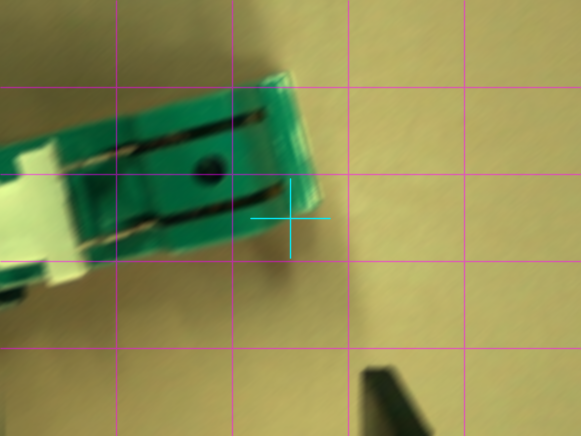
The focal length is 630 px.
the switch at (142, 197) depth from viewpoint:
183 mm
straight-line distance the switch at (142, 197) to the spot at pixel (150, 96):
46 mm
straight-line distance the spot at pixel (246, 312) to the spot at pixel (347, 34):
104 mm
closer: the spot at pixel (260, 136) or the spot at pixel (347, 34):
the spot at pixel (260, 136)
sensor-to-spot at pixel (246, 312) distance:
227 mm
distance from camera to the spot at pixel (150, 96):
211 mm
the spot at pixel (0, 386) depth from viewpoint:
225 mm
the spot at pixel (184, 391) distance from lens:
231 mm
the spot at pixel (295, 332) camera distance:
230 mm
